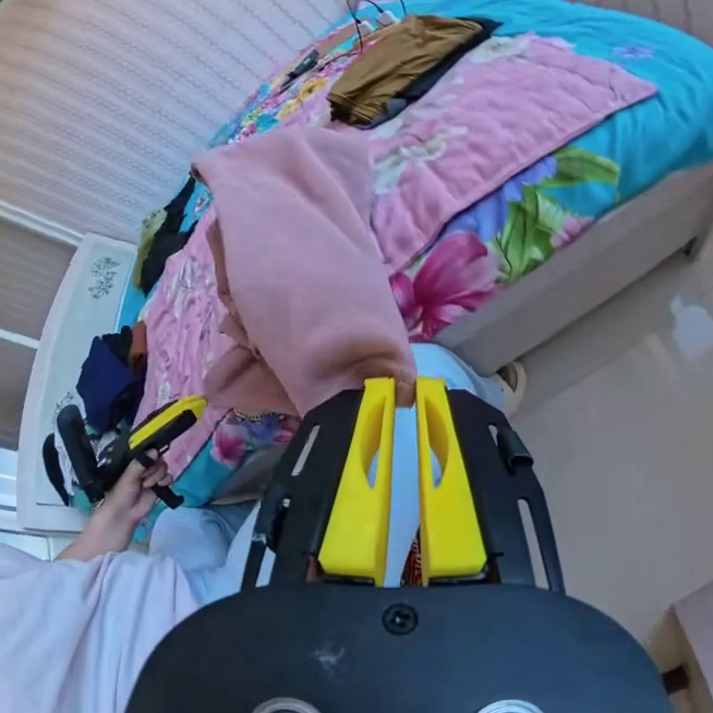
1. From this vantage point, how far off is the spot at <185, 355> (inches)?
29.1 in.
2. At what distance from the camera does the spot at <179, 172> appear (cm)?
185.6 cm.
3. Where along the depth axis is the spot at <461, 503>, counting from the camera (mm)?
65 mm.
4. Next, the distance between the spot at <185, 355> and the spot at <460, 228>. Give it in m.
0.707 m.
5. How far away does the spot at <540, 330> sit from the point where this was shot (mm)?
442 mm.
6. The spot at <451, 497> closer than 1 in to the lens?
No.
